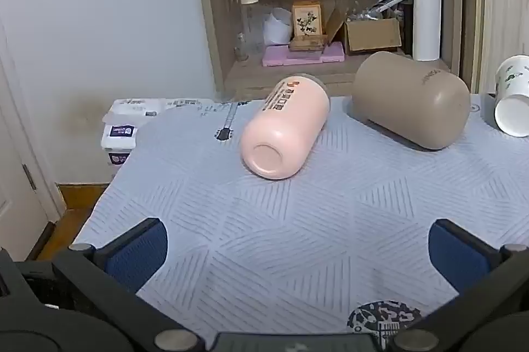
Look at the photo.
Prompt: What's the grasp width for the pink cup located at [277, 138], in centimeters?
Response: Roughly 5.6 cm

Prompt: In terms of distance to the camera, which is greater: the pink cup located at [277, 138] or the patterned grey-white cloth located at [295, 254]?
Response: The pink cup

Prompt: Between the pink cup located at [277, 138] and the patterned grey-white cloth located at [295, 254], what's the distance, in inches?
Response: Roughly 3.9 in

